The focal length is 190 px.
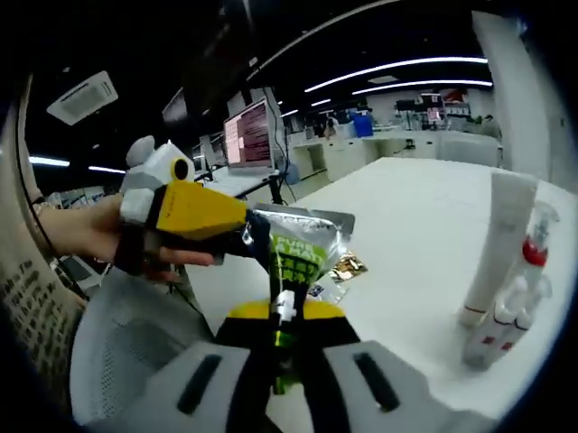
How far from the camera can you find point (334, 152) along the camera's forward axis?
2827 millimetres

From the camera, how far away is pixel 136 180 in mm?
133

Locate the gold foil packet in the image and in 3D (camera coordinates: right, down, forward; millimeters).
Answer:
[348, 267], at (107, 91, 315)

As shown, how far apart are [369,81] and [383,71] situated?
610mm

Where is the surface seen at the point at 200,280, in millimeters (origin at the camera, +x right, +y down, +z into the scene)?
(-195, 147, 378)

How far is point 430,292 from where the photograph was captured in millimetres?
200

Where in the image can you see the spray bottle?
[510,302]

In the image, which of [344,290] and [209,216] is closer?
[209,216]

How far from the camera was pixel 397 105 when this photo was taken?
3.885m

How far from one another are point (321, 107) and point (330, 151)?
3160 millimetres

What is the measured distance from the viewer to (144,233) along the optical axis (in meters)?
0.123

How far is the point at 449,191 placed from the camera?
0.435m

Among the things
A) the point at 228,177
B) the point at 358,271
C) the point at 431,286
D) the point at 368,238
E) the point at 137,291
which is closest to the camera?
the point at 137,291

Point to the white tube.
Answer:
(497, 248)

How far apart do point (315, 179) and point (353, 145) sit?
48.96 inches

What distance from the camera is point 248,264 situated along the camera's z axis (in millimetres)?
399

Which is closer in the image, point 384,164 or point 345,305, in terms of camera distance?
point 345,305

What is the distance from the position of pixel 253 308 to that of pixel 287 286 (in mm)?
23

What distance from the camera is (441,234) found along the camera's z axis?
297mm

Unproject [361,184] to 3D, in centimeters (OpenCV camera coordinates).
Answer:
(28.5, -12.1, 68.4)

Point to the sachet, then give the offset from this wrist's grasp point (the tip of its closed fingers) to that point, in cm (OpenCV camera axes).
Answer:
(302, 253), offset (-0.2, -3.2, -1.1)
